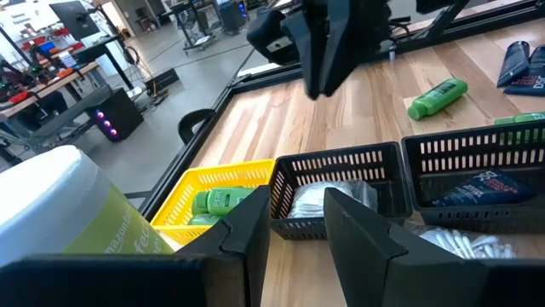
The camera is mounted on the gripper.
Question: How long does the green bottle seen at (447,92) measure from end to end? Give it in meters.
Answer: 0.100 m

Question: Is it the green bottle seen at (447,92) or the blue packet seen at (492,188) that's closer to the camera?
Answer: the blue packet

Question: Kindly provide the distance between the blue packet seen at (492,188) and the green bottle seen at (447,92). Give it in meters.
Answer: 0.198 m

